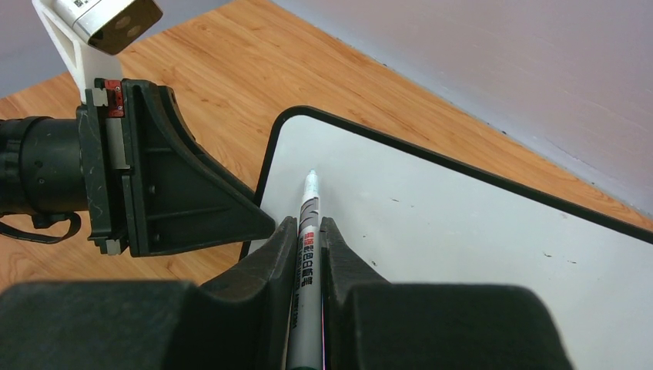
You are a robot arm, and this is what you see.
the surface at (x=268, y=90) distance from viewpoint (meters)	0.493
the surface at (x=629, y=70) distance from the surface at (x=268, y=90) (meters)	0.454
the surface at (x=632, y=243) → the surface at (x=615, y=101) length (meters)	0.338
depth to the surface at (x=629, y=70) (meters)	0.385
